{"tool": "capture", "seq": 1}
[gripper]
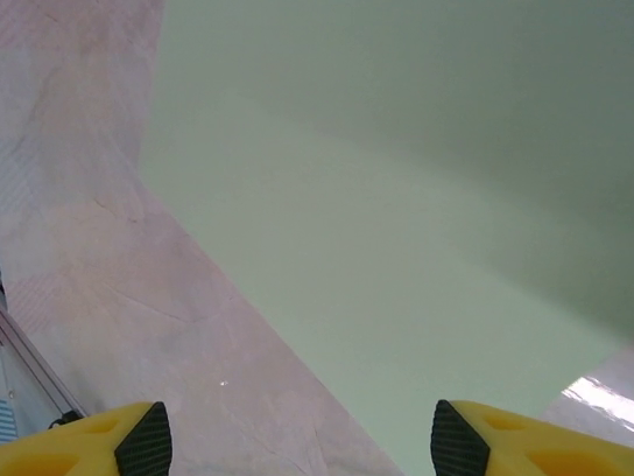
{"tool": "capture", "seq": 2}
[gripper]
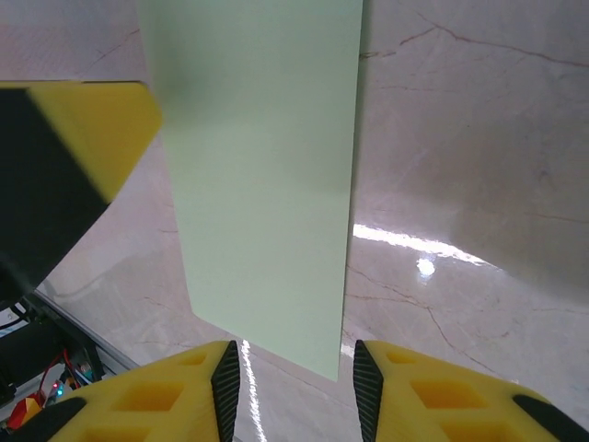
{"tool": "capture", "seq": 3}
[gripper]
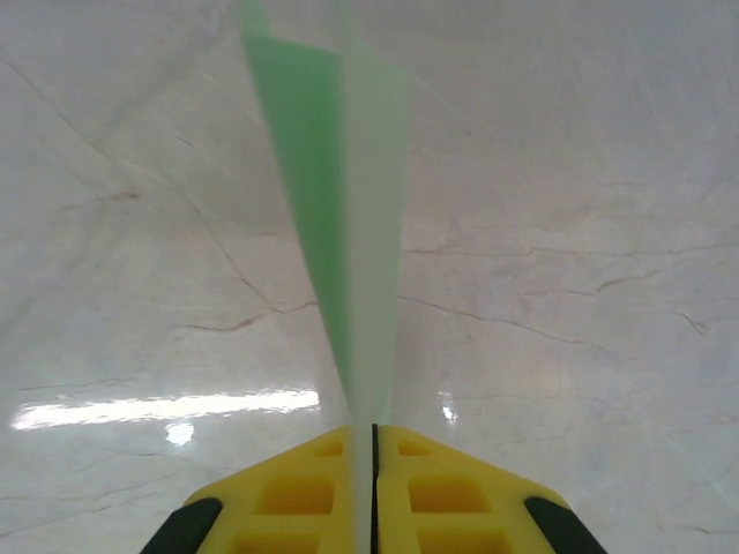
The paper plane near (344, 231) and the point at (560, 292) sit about 8.8 centimetres from each other.
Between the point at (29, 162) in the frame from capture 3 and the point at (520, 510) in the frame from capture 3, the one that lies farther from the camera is the point at (29, 162) in the frame from capture 3.
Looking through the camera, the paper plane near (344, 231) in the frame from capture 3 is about 15.4 centimetres away.
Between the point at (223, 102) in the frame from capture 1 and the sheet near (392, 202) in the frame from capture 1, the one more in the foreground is the sheet near (392, 202) in the frame from capture 1.
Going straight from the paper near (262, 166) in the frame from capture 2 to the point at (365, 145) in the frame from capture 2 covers 4.7 centimetres.
